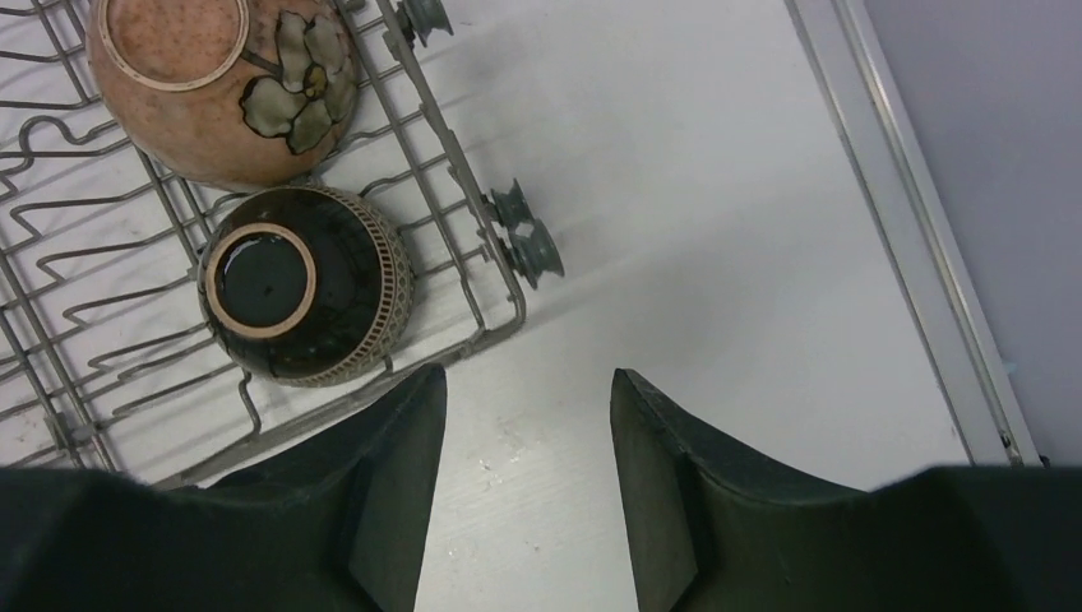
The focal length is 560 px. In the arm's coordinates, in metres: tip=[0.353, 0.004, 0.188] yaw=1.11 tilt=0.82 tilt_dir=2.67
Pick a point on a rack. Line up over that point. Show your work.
Rack: pixel (129, 398)
Going straight down, the gripper lands at: (527, 319)
Offset right in the image ≈ -0.240 m
Offset up in the image ≈ -0.047 m
Image right, in the arm's axes = (cos(yaw), sin(yaw)) = (cos(1.11), sin(1.11)) = (0.445, 0.896)
Image up, in the arm's axes = (-sin(yaw), cos(yaw)) = (-0.896, 0.445)
Move = offset right × image right + offset up × image up = -0.240 × (0.445, 0.896) + (-0.047) × (-0.896, 0.445) = (-0.065, -0.236) m
Goal = tip + move = (0.353, 0.004) + (-0.065, -0.236) = (0.288, -0.232) m
Length of the move = √((-0.065)² + (-0.236)²) = 0.245 m
Lined up before moving (within 0.02 m)? 0.245 ≥ 0.02, so no
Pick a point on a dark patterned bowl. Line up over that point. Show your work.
Dark patterned bowl: pixel (305, 274)
Going straight down, the gripper lands at: (527, 319)
Offset right in the image ≈ -0.103 m
Offset up in the image ≈ 0.027 m
Image right, in the arm's axes = (cos(yaw), sin(yaw)) = (cos(1.11), sin(1.11)) = (0.445, 0.896)
Image up, in the arm's axes = (-sin(yaw), cos(yaw)) = (-0.896, 0.445)
Move = offset right × image right + offset up × image up = -0.103 × (0.445, 0.896) + 0.027 × (-0.896, 0.445) = (-0.070, -0.080) m
Goal = tip + move = (0.353, 0.004) + (-0.070, -0.080) = (0.283, -0.076) m
Length of the move = √((-0.070)² + (-0.080)²) = 0.106 m
Lined up before moving (within 0.02 m)? 0.106 ≥ 0.02, so no
